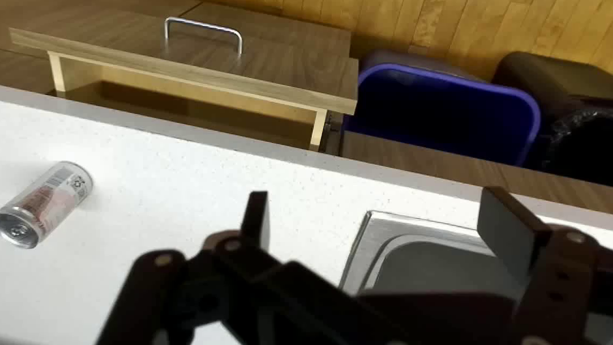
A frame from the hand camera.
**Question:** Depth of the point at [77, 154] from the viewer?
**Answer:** approximately 50.7 cm

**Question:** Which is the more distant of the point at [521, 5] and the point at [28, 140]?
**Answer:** the point at [521, 5]

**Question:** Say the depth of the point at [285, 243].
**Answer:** approximately 54.4 cm

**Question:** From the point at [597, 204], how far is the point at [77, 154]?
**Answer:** approximately 70.4 cm

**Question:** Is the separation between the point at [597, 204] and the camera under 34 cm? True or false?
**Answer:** false

